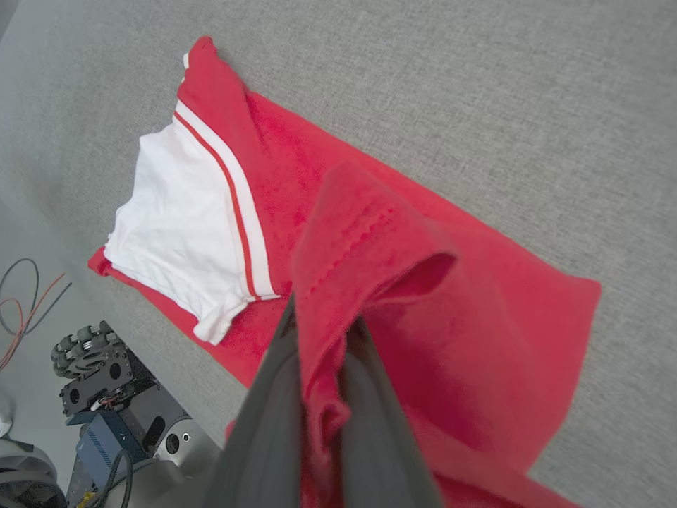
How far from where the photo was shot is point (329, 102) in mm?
202

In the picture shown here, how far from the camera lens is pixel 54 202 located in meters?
0.309

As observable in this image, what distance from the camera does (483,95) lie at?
0.573ft

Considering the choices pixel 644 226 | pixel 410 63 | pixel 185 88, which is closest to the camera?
pixel 644 226

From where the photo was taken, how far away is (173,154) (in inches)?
8.40

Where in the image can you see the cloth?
(351, 281)

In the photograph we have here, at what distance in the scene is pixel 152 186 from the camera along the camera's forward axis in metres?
0.220

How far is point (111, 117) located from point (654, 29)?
0.353 m

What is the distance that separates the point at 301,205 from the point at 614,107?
15.0 cm

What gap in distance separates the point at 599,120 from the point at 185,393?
11.14 inches

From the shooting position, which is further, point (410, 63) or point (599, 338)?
point (410, 63)

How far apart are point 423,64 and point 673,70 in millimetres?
107

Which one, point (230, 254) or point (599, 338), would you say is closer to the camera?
point (599, 338)

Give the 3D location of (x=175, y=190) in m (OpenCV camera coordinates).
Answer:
(-0.101, -0.040, 0.208)

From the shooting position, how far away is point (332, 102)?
0.660 ft

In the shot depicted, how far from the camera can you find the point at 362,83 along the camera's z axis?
7.72 inches

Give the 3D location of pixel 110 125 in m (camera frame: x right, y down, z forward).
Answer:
(-0.192, -0.108, 0.274)

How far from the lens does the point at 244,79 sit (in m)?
0.225
